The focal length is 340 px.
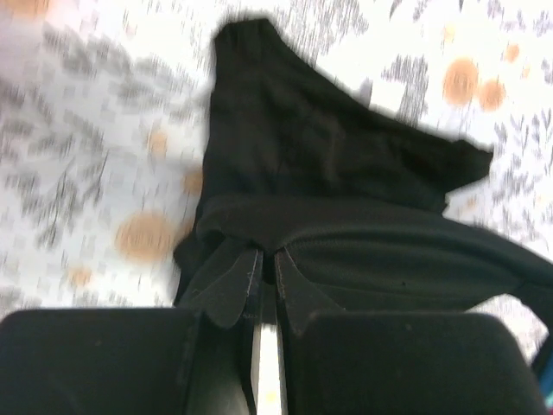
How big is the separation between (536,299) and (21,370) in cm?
27.7

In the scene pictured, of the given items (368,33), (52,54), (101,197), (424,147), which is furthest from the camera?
(424,147)

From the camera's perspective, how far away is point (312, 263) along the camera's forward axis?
7.19 inches

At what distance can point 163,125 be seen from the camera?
0.739 feet

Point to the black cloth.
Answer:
[346, 199]

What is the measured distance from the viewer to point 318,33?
240 millimetres

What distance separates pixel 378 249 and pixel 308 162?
90 mm

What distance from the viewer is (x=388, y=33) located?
25.7 centimetres

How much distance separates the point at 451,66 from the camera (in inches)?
11.12

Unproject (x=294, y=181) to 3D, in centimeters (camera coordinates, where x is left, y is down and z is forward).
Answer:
(-1.8, -2.1, 25.2)

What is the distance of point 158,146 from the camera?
0.748 feet

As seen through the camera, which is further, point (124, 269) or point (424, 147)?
point (424, 147)

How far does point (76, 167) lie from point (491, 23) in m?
0.344

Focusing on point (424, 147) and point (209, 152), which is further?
point (424, 147)

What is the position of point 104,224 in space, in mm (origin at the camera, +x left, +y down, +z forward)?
(113, 9, 231)

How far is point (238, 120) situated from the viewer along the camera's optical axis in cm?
23.4

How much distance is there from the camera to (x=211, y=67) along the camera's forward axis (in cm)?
22.4

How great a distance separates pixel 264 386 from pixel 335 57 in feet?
0.960
